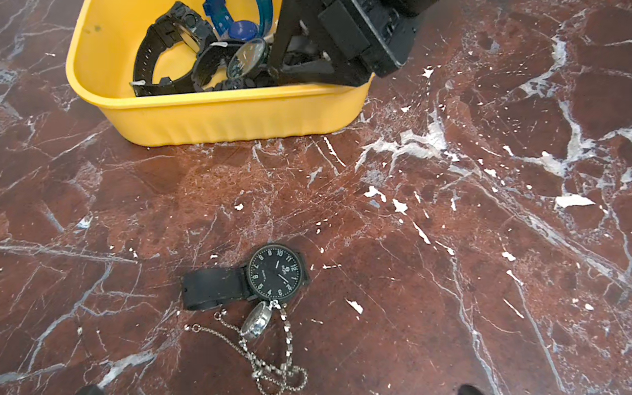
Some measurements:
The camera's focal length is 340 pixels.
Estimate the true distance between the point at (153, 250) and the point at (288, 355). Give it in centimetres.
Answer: 12.6
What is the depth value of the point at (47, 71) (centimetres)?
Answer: 32.8
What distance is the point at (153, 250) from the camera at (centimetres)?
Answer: 25.0
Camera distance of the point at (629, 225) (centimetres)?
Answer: 28.1
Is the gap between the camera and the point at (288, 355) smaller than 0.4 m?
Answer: Yes.
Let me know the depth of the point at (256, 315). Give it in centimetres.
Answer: 21.6
